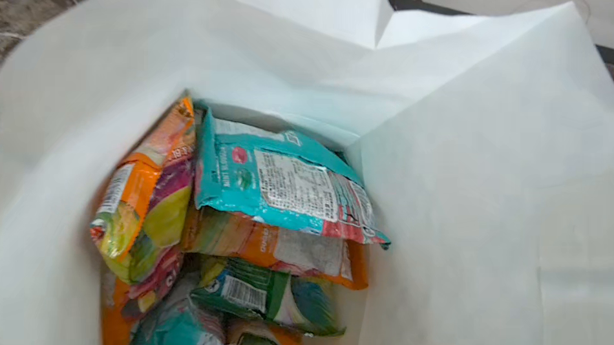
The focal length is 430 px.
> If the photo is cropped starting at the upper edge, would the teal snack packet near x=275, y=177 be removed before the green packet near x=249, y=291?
Yes
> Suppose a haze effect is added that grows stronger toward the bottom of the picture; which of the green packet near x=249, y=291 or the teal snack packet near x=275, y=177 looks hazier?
The green packet
